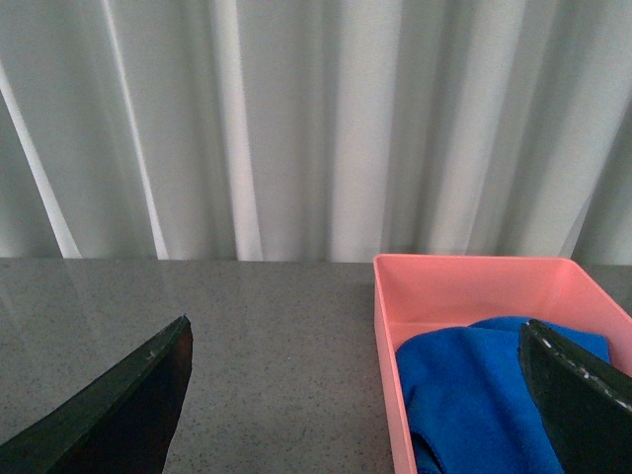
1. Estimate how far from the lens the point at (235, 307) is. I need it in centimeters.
The point at (235, 307) lies at roughly 56.0 centimeters from the camera.
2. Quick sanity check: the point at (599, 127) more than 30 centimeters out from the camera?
yep
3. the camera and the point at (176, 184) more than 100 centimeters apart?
nope
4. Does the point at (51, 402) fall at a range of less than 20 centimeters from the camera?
nope
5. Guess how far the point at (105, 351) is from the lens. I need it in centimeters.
The distance from the camera to the point at (105, 351) is 48.4 centimeters.
